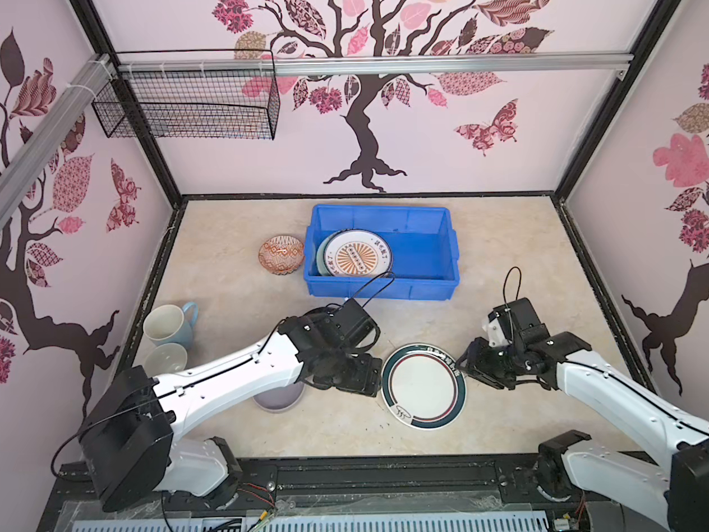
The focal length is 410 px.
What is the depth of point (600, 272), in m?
1.11
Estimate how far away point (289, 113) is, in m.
1.06
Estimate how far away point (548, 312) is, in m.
0.99
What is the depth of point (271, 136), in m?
0.89
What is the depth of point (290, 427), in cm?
82.5
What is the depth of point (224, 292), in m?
1.03
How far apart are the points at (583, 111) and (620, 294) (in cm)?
48.7
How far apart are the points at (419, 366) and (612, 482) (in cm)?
40.0
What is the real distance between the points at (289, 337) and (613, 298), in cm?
92.0
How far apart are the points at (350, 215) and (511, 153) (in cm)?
50.9
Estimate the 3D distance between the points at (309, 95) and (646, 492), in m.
0.97
